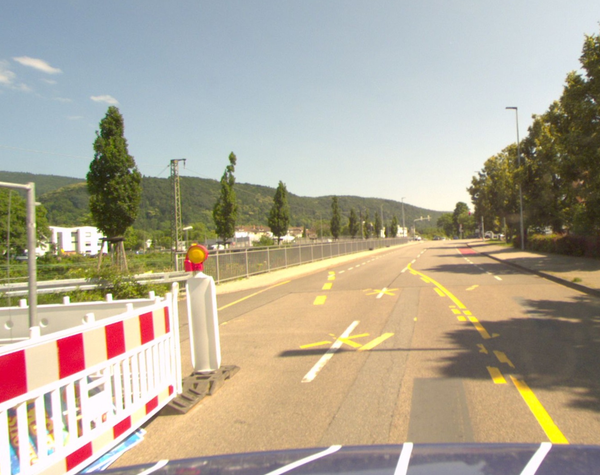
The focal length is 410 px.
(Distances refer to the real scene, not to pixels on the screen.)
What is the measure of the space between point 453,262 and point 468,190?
81.6 ft

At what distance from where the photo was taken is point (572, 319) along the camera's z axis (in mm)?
6569

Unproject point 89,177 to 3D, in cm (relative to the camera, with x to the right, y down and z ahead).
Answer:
(-623, -186, 1509)

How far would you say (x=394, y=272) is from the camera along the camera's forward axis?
1828 centimetres

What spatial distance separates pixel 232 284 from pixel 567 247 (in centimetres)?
1537

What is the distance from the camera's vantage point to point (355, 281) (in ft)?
51.1

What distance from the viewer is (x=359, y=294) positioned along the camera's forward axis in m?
12.1

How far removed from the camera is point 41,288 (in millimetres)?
11895

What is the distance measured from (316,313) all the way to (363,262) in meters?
18.7

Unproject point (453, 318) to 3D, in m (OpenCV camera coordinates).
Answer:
(3.04, 1.61, 7.58)

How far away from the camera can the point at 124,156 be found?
1551 centimetres

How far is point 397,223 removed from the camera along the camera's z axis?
74.0 metres

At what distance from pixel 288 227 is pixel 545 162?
1829 centimetres

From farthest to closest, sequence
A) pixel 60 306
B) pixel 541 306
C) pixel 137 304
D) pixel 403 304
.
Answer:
pixel 137 304
pixel 60 306
pixel 403 304
pixel 541 306

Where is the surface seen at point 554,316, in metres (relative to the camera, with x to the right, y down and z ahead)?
(4.99, 1.56, 7.05)

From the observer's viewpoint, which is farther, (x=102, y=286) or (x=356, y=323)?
(x=102, y=286)

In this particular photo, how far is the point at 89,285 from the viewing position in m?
12.5

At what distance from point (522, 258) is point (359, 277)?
9.69m

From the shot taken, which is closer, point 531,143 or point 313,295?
point 313,295

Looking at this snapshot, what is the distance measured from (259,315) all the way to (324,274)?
34.8ft

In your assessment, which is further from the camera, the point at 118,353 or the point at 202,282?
the point at 202,282

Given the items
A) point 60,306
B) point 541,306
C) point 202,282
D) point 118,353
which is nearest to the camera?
point 118,353

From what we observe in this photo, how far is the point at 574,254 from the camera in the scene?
16.5 meters
